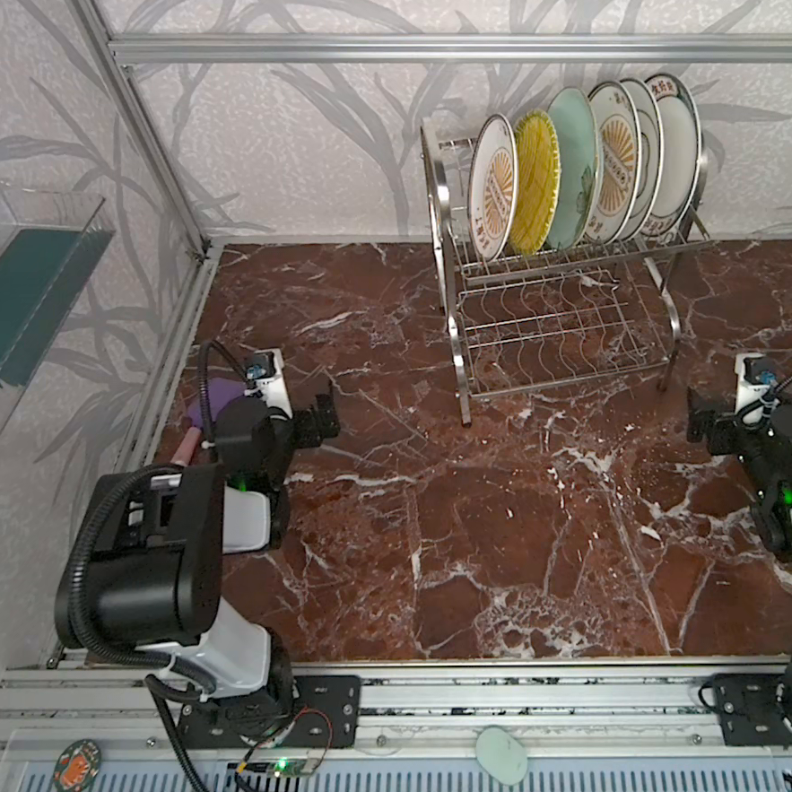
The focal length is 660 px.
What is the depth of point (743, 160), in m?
1.16
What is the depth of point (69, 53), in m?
0.91
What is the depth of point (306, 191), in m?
1.20
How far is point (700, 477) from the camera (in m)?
0.94
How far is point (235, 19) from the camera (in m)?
0.95
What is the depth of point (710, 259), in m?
1.23
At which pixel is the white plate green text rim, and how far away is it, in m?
(681, 169), 0.795 m
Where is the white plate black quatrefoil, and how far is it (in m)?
(642, 97), 0.753 m
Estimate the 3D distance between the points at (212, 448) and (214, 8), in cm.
62.4
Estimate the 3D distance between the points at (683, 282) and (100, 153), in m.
0.97
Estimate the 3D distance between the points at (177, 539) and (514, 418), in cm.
58.7
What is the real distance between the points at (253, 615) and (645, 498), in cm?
53.5
